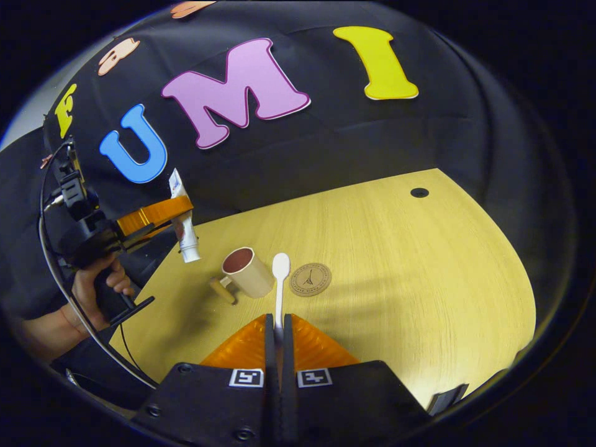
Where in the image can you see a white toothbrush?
(280, 282)

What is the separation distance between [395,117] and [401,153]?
0.137 metres

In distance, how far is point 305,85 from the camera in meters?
0.399

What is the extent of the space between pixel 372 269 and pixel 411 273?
0.077 meters

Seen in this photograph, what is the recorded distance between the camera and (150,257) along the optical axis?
0.844m

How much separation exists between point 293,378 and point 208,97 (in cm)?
61.9

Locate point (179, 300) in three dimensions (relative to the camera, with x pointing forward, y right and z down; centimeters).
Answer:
(45.0, -32.8, 24.7)

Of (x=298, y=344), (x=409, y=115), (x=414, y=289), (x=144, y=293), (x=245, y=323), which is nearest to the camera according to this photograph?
(x=298, y=344)

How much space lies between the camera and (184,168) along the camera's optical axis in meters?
0.569

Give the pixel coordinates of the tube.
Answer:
(186,233)

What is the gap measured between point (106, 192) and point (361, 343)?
1098 mm

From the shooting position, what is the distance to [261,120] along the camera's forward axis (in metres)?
0.473

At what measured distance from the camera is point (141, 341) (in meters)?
0.342

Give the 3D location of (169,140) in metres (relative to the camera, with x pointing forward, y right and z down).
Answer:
(0.480, -0.389, -0.305)

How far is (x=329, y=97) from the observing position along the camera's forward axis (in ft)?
1.391

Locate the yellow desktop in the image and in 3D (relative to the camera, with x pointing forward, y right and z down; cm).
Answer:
[400,267], at (33.1, 19.4, 8.9)

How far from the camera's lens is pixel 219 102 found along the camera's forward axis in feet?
1.361

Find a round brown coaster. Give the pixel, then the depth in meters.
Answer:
(310, 279), 0.385 meters

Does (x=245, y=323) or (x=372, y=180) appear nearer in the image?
(x=245, y=323)

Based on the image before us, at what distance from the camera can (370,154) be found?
552 mm

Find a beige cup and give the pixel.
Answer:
(248, 273)
